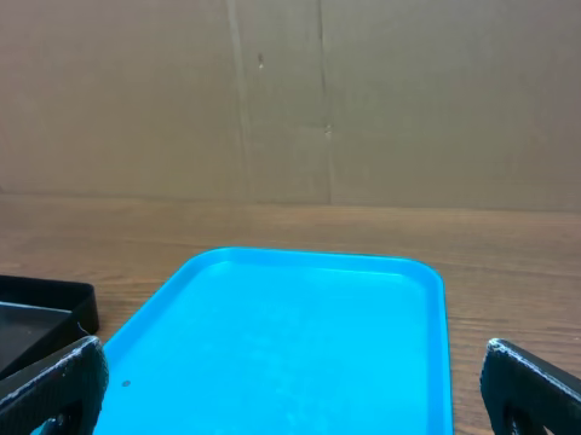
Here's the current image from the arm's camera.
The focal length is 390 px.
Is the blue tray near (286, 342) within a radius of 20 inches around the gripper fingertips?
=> Yes
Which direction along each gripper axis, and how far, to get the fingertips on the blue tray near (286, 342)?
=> 0.3 inches left; 7.3 inches down; 8.2 inches forward
